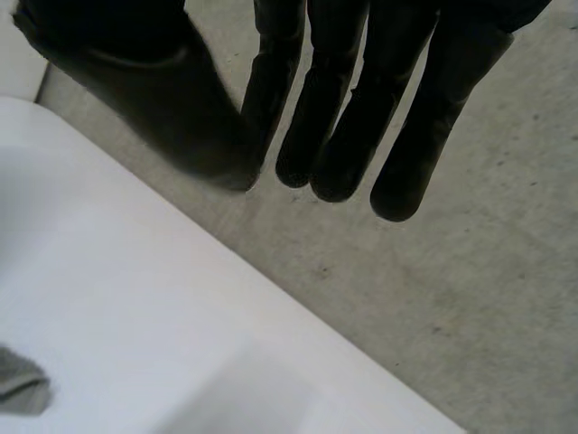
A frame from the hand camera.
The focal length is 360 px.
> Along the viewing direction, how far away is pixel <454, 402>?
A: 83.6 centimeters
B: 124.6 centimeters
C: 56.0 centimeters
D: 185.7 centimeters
C
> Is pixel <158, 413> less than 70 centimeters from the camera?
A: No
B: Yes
B
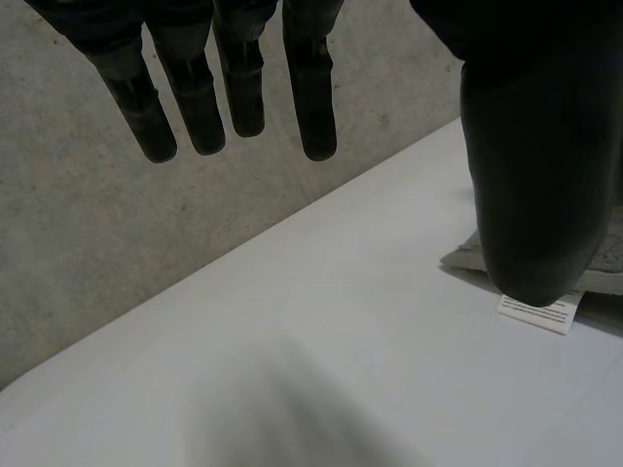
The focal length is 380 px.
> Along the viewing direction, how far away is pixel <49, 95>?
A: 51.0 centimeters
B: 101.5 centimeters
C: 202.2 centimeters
A
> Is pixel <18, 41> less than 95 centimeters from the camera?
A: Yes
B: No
A
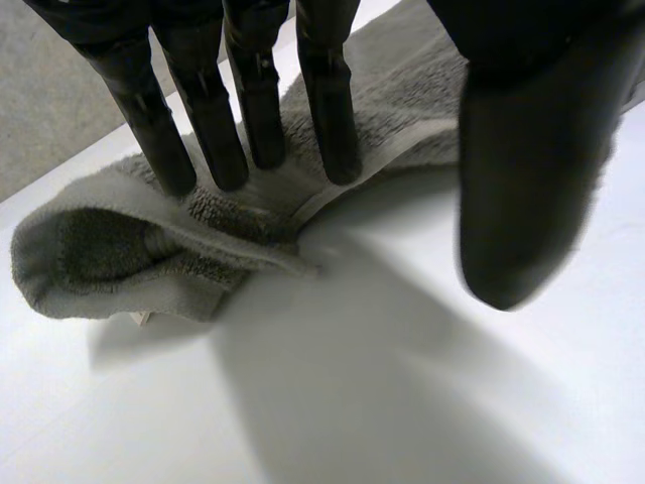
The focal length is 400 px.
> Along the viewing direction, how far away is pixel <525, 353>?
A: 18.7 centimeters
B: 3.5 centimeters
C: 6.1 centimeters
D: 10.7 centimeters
A
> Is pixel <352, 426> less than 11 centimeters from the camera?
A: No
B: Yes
A
